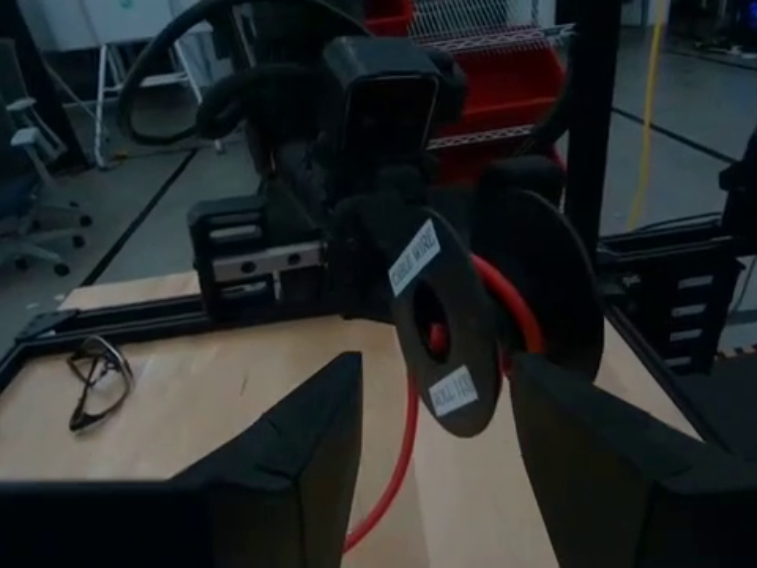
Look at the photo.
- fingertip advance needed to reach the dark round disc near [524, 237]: 50 mm
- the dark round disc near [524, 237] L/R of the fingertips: right
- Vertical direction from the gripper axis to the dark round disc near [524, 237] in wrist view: up
